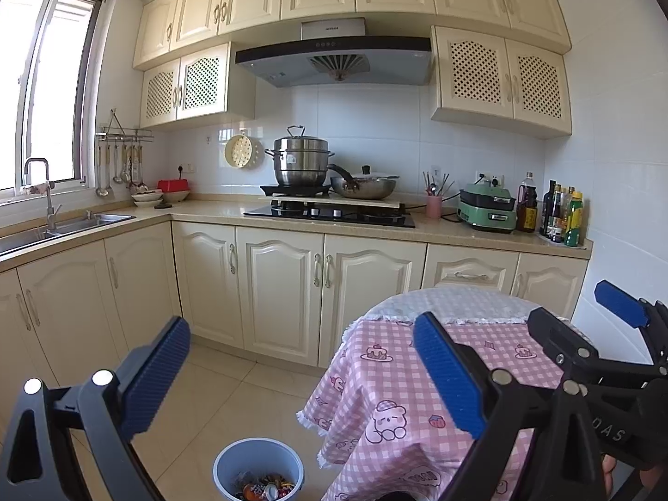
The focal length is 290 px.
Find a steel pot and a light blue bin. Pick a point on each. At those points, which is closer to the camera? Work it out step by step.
Steel pot: pixel (300, 159), depth: about 134.1 cm
Light blue bin: pixel (258, 479), depth: about 68.4 cm
Comparison: 68.4 < 134.1
Closer: light blue bin
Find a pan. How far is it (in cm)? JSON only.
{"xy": [363, 185], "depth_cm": 120.1}
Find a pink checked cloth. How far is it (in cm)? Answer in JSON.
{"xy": [391, 392], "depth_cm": 35.5}
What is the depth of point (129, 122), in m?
1.56
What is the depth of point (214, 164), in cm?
188.4
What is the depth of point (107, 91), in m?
1.33
